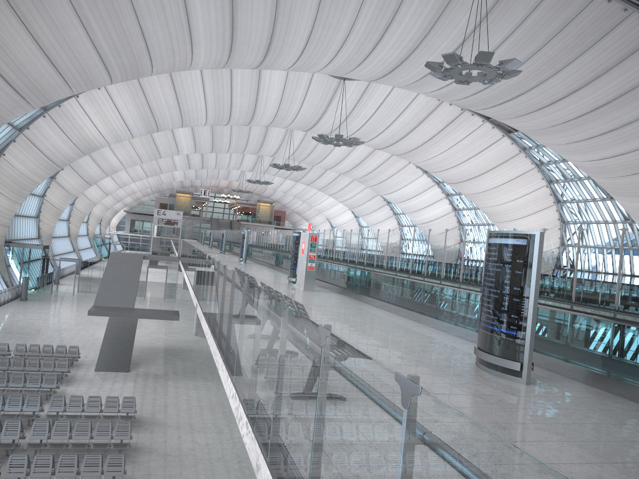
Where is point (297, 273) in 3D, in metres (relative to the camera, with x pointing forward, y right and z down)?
(18.09, -0.72, 1.11)

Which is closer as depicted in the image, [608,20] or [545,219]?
[608,20]

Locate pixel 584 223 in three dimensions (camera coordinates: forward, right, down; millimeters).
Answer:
(48972, 23442, -1408)

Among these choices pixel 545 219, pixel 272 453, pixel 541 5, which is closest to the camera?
pixel 272 453

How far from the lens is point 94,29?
24102 millimetres

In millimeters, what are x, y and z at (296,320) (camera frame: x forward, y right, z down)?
(3233, -137, 476)

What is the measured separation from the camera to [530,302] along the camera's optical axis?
6.78m

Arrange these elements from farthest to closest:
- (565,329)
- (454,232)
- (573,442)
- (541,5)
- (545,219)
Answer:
1. (545,219)
2. (541,5)
3. (454,232)
4. (565,329)
5. (573,442)

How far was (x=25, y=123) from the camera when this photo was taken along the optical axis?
125ft

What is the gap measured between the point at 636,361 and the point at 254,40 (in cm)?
2517

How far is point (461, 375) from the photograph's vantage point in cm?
696

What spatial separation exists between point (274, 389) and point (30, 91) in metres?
27.3

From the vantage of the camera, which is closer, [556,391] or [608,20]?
[556,391]

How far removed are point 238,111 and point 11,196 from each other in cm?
1860

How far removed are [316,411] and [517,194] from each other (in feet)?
172

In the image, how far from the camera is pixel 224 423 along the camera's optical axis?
19.0m

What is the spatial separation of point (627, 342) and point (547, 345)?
4.77 ft

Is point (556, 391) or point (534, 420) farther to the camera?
point (556, 391)

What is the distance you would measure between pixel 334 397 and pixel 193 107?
1732 inches

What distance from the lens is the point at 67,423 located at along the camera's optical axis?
1536 cm

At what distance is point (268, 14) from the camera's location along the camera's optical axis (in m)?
25.9

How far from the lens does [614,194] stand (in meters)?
40.2

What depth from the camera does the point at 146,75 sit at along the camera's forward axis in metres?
30.5
